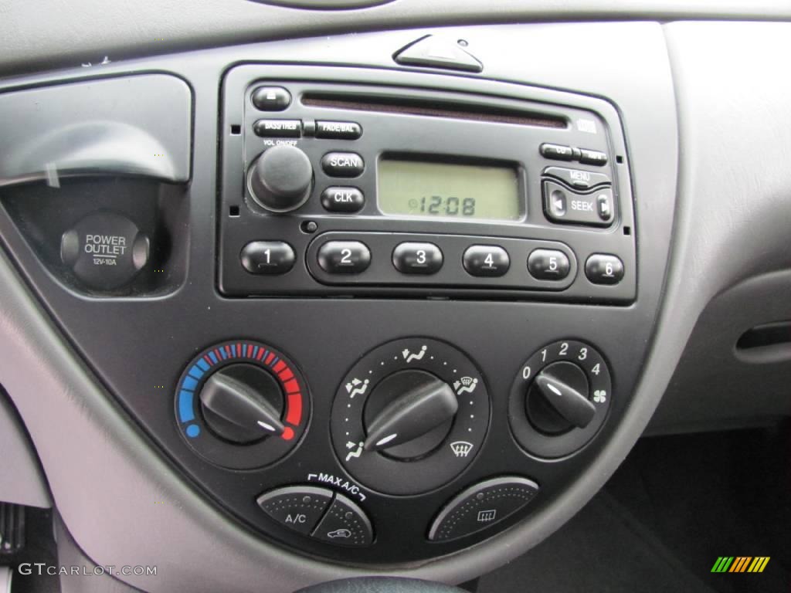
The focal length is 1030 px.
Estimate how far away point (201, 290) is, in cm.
43.6
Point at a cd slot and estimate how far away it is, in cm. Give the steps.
Position in the image: (432, 109)
Edges: (301, 99), (567, 121)
Apparent span = √((567 - 301)² + (121 - 99)²) = 267 px
Actual span ≈ 12.2 cm
Distance from the camera = focal length × actual span / apparent span = 1030 × 12.2 / 267 = 47.1 cm
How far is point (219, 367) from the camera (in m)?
0.440
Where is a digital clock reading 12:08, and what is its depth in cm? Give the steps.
Position in the image: (448, 191)
Edges: (380, 184), (517, 195)
Apparent span = √((517 - 380)² + (195 - 184)²) = 137 px
Actual span ≈ 6.2 cm
Distance from the camera = focal length × actual span / apparent span = 1030 × 6.2 / 137 = 46.6 cm
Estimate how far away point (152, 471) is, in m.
0.447
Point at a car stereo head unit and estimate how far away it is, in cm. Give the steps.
Position in the image: (421, 192)
Edges: (222, 179), (633, 211)
Apparent span = √((633 - 222)² + (211 - 179)²) = 412 px
Actual span ≈ 18.4 cm
Distance from the camera = focal length × actual span / apparent span = 1030 × 18.4 / 412 = 46.0 cm
